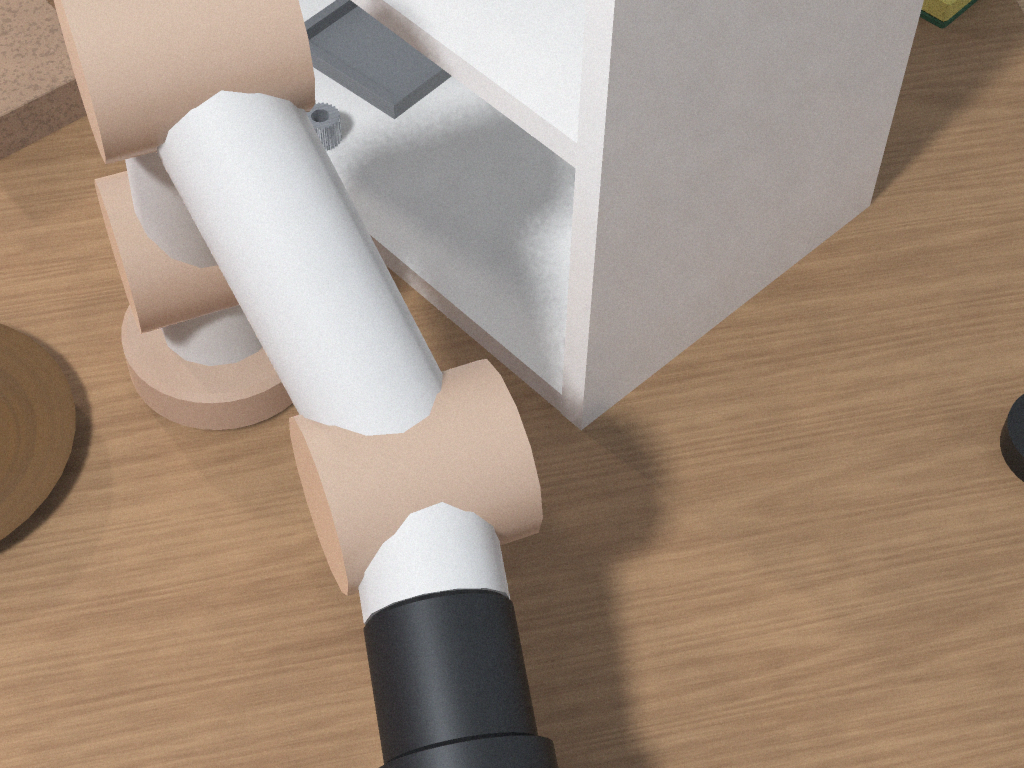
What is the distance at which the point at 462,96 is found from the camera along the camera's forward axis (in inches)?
46.42

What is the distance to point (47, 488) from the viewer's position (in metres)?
0.974

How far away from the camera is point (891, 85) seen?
1.047m

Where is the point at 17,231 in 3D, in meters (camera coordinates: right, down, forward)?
(-0.329, -0.101, 1.120)

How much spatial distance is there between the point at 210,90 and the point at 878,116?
483 millimetres

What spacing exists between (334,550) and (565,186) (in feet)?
1.330

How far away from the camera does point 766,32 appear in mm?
886

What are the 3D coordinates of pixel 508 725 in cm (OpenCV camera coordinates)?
(-0.2, 15.2, 75.0)

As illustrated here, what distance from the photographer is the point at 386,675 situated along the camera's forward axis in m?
0.764

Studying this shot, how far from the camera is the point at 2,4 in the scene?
1204 mm

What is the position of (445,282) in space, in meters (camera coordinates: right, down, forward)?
(-0.042, -0.065, 1.074)

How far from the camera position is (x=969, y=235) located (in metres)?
1.129

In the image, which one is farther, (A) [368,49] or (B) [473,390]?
(A) [368,49]

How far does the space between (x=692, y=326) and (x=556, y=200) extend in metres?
0.137

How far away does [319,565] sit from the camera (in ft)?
3.170

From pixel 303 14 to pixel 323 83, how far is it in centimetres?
7.6

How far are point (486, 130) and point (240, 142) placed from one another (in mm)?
422

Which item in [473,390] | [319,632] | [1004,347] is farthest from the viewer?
[1004,347]

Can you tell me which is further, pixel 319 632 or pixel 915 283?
pixel 915 283

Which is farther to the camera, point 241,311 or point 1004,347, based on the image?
point 1004,347

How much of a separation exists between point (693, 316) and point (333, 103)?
31.0cm

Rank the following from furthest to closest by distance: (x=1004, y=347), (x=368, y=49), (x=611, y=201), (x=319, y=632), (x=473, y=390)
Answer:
(x=368, y=49), (x=1004, y=347), (x=319, y=632), (x=611, y=201), (x=473, y=390)

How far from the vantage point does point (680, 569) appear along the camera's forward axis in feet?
3.175
